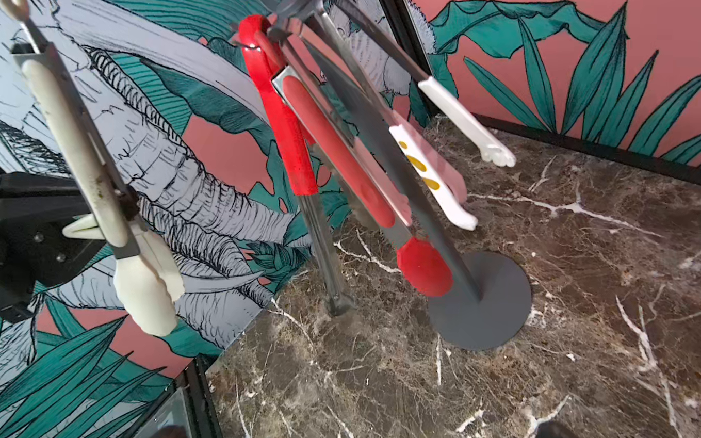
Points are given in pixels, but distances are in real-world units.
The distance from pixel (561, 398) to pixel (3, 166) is 73.6 cm.
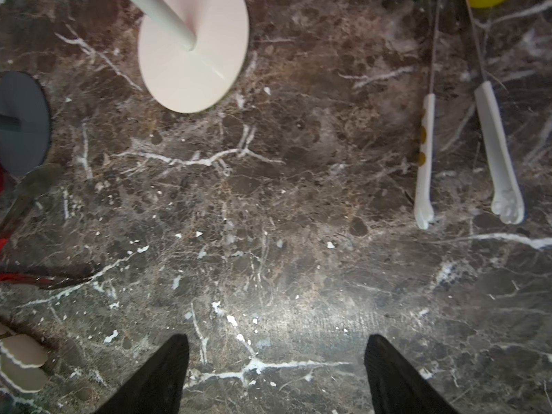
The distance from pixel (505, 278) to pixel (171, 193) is 33.1 cm.
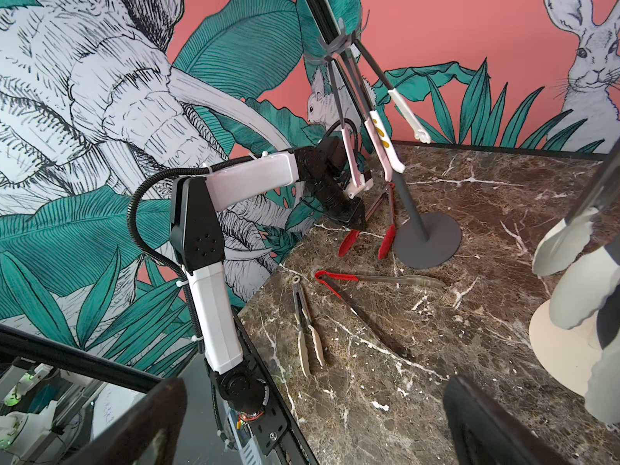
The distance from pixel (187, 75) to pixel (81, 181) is 30.8 cm.
